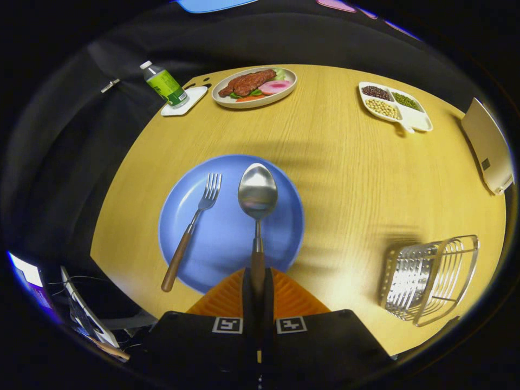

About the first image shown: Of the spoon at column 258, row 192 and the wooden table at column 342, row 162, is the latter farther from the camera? Yes.
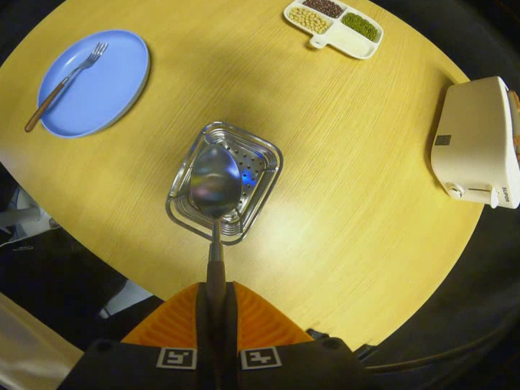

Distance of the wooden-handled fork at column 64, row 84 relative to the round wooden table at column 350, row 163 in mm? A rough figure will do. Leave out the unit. 437
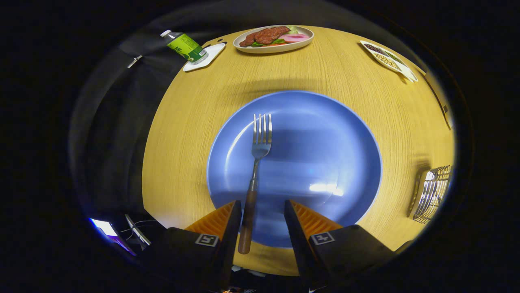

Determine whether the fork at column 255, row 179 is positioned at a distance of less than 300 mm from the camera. Yes.
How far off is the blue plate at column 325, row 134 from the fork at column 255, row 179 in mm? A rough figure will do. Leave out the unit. 102
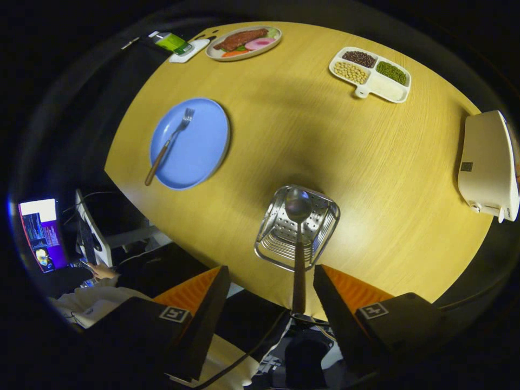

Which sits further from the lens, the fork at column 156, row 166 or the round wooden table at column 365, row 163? fork
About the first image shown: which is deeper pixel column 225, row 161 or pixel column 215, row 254 pixel column 225, row 161
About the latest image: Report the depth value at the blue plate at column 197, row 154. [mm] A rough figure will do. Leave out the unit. 321
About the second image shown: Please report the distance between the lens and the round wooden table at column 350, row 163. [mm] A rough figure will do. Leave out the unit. 288
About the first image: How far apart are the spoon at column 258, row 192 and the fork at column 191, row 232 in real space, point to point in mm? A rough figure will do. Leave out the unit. 111
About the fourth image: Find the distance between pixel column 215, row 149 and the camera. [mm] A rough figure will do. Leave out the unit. 305
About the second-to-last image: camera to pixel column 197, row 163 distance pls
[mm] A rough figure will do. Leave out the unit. 195
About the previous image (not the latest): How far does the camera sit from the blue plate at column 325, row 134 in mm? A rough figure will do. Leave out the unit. 143
